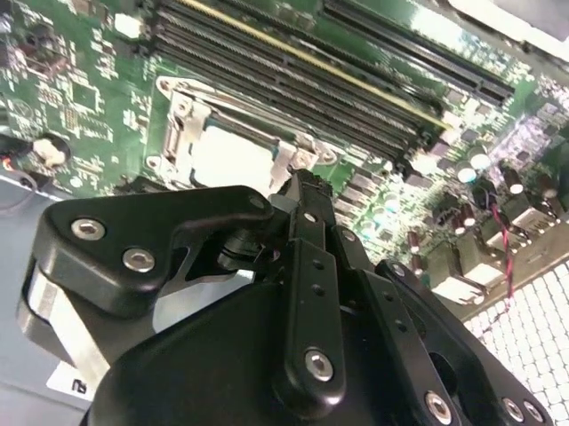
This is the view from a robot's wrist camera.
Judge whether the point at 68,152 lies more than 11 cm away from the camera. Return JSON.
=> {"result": true}
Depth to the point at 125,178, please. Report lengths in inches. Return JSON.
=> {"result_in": 9.3}
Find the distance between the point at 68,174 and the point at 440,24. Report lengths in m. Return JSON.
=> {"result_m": 0.242}
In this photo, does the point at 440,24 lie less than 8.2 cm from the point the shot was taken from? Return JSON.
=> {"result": false}
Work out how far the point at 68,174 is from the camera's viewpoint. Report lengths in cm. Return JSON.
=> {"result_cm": 24.4}
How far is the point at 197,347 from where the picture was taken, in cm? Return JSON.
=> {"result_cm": 6.3}
